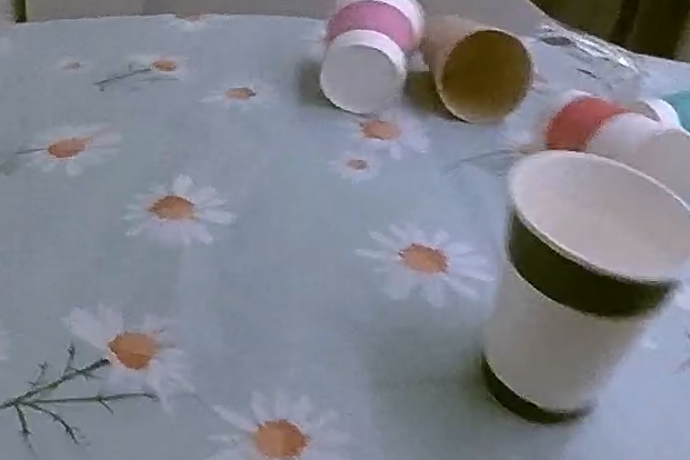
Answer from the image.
Which side should I shove the black-banded cup at <602, 245> from, right or left, so it slides out of the frame across the closer side edge?
1. left 2. right

1

If paint floods the photo upward from the bottom, does the black-banded cup at <602, 245> stay clear of it longer than the brown cup at <479, 65>?
1. yes 2. no

2

With equal real widths, which would appear wider in the image: the black-banded cup at <602, 245> or the brown cup at <479, 65>?
1. the black-banded cup 2. the brown cup

1

Suppose the image is cut down the middle and the two halves trade places. Would the brown cup at <479, 65> then sit in the left-hand half?
1. no 2. yes

2

